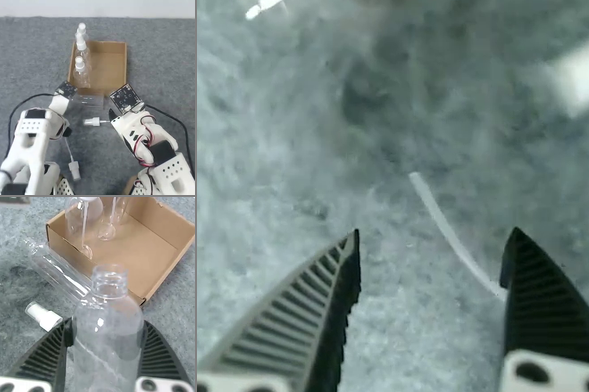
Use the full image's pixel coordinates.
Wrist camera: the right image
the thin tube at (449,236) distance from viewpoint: 13.5 centimeters
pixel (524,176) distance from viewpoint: 12.6 centimeters
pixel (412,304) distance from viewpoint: 14.4 centimeters
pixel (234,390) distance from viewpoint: 7.2 centimeters
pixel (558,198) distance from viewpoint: 12.7 centimeters
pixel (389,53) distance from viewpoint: 12.0 centimeters
